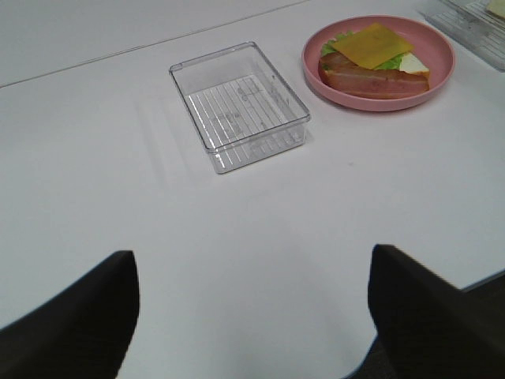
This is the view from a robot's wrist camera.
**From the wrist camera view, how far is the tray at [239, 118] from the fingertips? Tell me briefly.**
The tray at [239, 118] lies roughly 435 millimetres from the fingertips.

